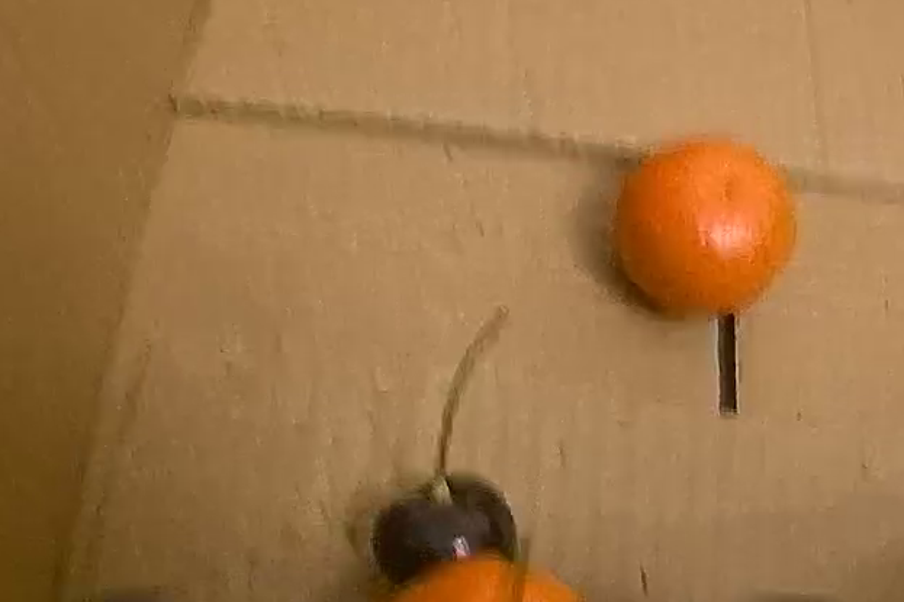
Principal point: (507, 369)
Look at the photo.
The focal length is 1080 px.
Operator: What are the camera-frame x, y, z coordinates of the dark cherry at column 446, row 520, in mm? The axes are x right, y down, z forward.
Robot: [-4, 30, 187]
